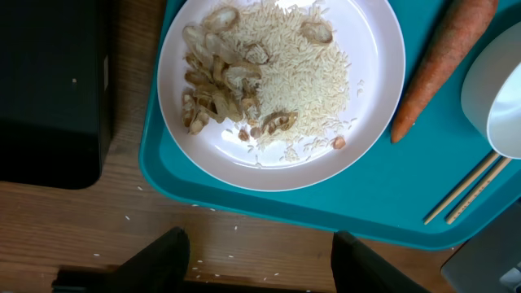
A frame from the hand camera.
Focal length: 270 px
Which way should the orange carrot located at column 469, row 15 be pushed to move it toward the middle of the photo, right or left? Answer: Left
Which side border of the image, right or left, has more space between it and the white plate located at column 368, row 36? Answer: Left
Which side of centre would the white plate located at column 368, row 36 appear on in a copy of this photo wrongly mirrored left-to-right once, right or left? Answer: Left
